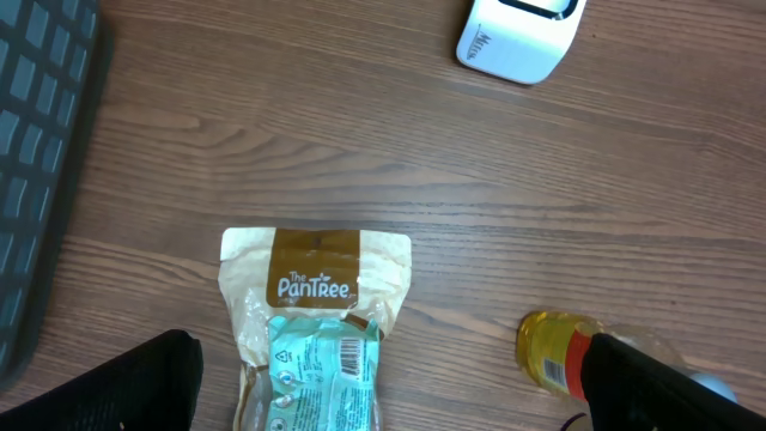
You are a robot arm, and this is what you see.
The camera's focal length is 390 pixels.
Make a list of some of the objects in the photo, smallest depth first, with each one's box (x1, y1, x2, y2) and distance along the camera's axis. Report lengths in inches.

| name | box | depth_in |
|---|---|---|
| gray plastic basket | [0, 0, 104, 386] | 10.1 |
| teal plastic packet | [267, 316, 379, 431] | 10.7 |
| yellow bottle | [517, 311, 604, 400] | 11.1 |
| brown snack pouch | [219, 227, 412, 431] | 11.9 |
| white plastic device | [456, 0, 586, 84] | 12.8 |

